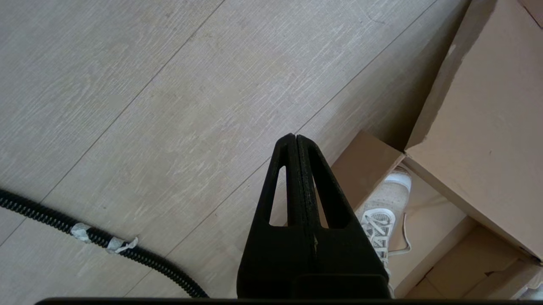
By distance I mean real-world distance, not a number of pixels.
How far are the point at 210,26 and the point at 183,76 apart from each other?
0.257ft

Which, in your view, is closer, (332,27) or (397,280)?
(332,27)

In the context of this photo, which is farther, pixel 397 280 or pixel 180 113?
pixel 397 280

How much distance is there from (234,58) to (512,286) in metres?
0.554

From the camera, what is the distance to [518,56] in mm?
371

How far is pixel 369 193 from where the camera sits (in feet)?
1.103

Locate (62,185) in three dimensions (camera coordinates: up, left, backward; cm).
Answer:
(-4.6, 32.7, -42.9)

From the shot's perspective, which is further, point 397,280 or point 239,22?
point 397,280

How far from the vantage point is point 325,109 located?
426 mm

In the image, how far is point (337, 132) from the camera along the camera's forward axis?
43.9 centimetres

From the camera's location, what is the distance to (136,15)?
364mm

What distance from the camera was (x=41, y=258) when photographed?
0.463m

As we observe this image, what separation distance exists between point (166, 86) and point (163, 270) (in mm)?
306

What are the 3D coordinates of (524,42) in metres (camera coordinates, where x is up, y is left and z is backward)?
(0.156, -0.350, -0.376)

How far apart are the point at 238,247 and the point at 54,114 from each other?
0.353 metres

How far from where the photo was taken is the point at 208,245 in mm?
485

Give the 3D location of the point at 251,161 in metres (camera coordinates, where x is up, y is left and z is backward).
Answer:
(-0.008, 0.032, -0.443)

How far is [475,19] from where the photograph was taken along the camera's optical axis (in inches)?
13.57

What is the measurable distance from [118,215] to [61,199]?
0.088 meters

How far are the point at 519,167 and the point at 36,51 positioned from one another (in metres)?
0.685

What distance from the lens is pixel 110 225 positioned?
45.6cm
